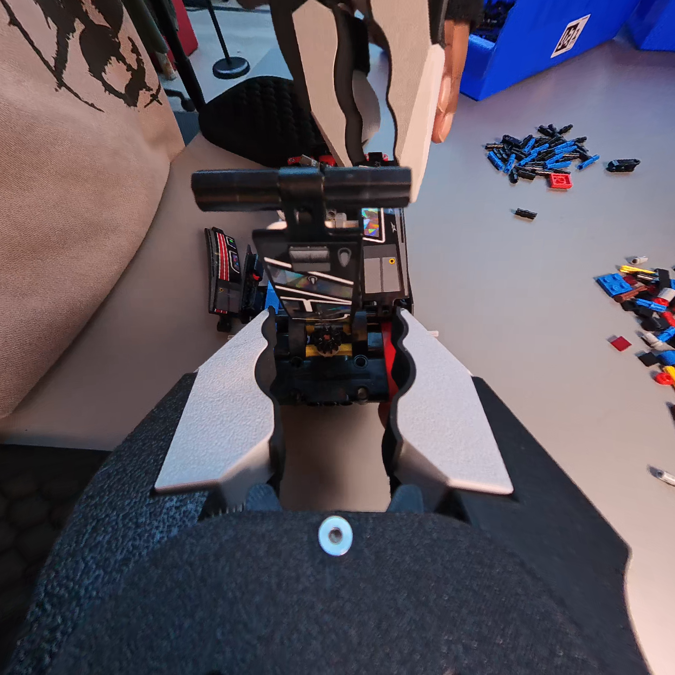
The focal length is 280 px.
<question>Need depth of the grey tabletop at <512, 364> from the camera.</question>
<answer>18.7 cm.</answer>
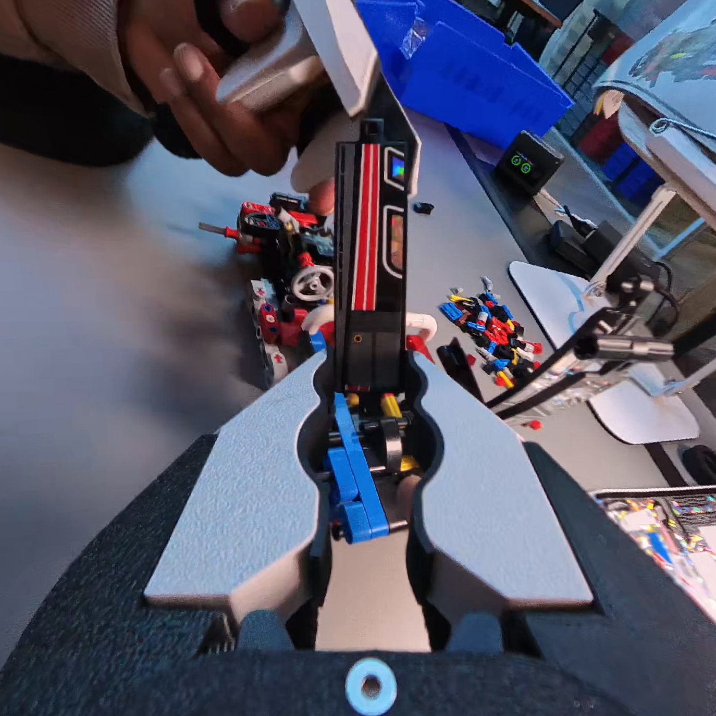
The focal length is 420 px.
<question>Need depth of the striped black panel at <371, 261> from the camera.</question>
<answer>13.5 cm.</answer>
